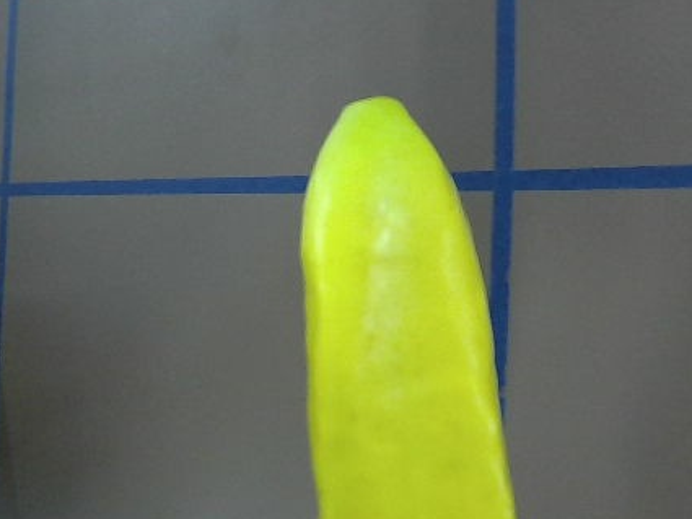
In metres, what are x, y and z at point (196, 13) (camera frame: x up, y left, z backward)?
(0.160, 0.097, -0.491)

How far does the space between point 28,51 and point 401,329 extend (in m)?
0.555

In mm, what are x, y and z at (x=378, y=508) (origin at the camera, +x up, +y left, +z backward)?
(-40, -5, -120)

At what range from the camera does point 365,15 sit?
1.372 feet

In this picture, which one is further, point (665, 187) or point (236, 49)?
point (236, 49)

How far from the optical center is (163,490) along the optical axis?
0.490m

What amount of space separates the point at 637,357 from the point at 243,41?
0.970ft

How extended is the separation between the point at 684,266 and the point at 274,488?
25.9cm

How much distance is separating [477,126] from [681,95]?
0.096 metres

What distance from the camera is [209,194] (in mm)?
478

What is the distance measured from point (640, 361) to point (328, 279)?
0.240m

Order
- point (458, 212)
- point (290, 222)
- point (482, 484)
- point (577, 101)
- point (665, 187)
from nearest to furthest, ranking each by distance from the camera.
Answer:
point (482, 484) → point (458, 212) → point (665, 187) → point (577, 101) → point (290, 222)

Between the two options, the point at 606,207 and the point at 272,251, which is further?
the point at 272,251

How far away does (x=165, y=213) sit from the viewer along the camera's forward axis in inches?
19.65

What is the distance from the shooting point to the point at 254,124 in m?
0.460

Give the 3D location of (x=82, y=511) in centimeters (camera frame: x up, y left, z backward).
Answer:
(-17.9, 18.6, -53.4)

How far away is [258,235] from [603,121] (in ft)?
0.688

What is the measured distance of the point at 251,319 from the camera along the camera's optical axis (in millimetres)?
455

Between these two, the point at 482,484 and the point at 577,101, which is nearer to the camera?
the point at 482,484

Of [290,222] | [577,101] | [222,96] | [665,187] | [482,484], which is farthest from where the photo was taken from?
[222,96]

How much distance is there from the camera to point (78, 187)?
547 mm

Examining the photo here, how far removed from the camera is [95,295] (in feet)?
1.756

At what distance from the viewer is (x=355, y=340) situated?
0.130 meters
